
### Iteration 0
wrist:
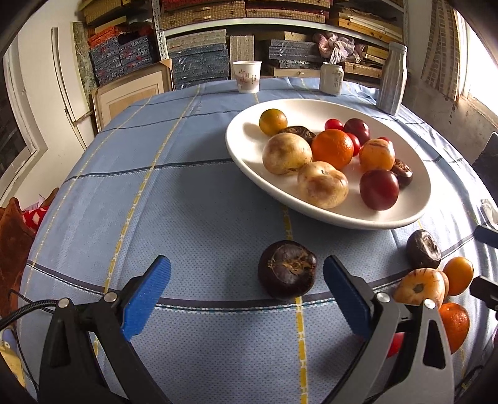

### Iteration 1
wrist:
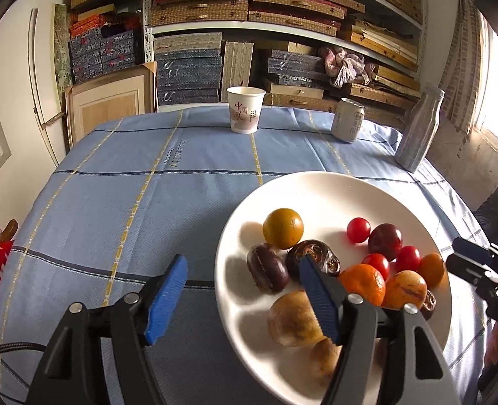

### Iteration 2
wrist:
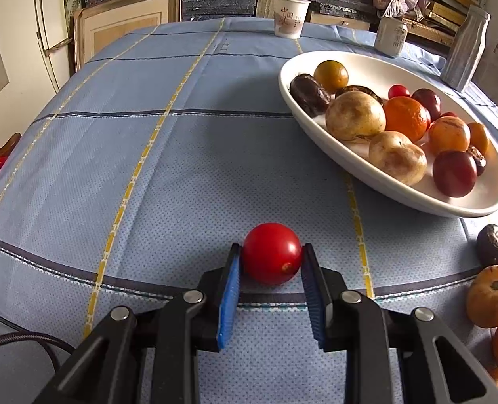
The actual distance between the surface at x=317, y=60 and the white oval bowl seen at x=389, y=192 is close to 19 centimetres.
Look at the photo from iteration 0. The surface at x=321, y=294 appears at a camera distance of 12 centimetres.
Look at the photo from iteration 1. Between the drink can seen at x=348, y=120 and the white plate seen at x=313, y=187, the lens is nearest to the white plate.
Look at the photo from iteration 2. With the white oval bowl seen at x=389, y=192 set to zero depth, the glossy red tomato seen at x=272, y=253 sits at -2 centimetres.
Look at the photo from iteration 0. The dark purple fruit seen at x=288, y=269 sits 11 centimetres from the camera.
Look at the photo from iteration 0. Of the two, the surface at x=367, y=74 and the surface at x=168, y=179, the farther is the surface at x=367, y=74.
